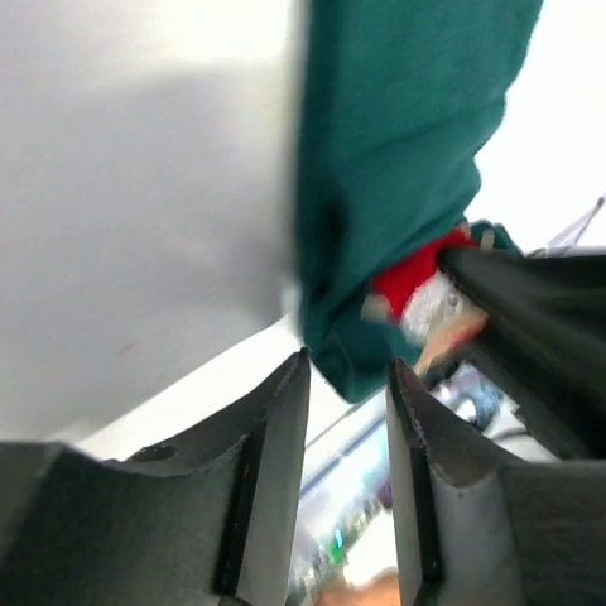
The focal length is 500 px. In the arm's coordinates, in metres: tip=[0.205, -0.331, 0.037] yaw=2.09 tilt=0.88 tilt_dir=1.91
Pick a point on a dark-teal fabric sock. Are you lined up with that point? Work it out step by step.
Dark-teal fabric sock: pixel (410, 78)
Spot straight below the gripper: (281, 310)
Error right in the image ≈ 0.046 m
Error up in the image ≈ 0.064 m
Image right, in the arm's axes = (cos(yaw), sin(yaw)) = (cos(2.09), sin(2.09)) = (-0.496, 0.868)
Image up, in the arm's axes = (-sin(yaw), cos(yaw)) = (-0.868, -0.496)
Move = error right × image right + error up × image up = 0.046 × (-0.496, 0.868) + 0.064 × (-0.868, -0.496) = (-0.078, 0.008) m
New position = tip + move = (0.205, -0.331) + (-0.078, 0.008) = (0.127, -0.323) m
Distance to move = √((-0.078)² + 0.008²) = 0.078 m
Lined up (within 0.02 m)? 0.078 ≥ 0.02, so no
